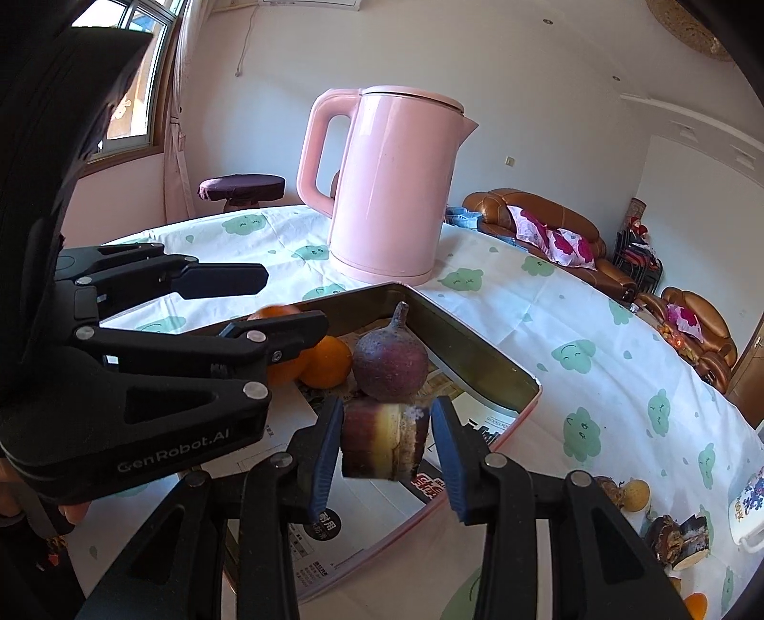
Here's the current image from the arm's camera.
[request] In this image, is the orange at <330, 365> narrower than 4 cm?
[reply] Yep
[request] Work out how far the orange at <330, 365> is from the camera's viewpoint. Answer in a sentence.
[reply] In this image, the depth of the orange at <330, 365> is roughly 17.7 cm.
